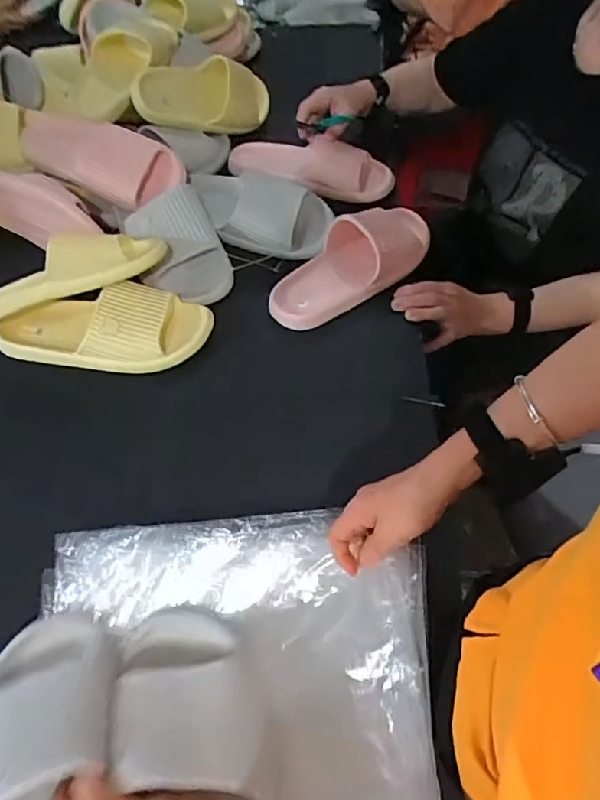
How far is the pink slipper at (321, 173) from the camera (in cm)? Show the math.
Edge pixels: (232, 149), (393, 188)
Real span parallel to the image plane ≈ 26.0 cm
Span in the image = sqrt((393 - 232)^2 + (188 - 149)^2) = 166 px
Focal length ≈ 550 px
Distance from the camera = focal length * real span / span in the image = 550 * 26.0 / 166 = 86.1 cm
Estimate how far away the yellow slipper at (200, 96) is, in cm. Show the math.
Edge pixels: (131, 89), (269, 98)
Real span parallel to the image plane ≈ 23.0 cm
Span in the image = sqrt((269 - 131)^2 + (98 - 89)^2) = 138 px
Distance from the camera = focal length * real span / span in the image = 550 * 23.0 / 138 = 91.7 cm
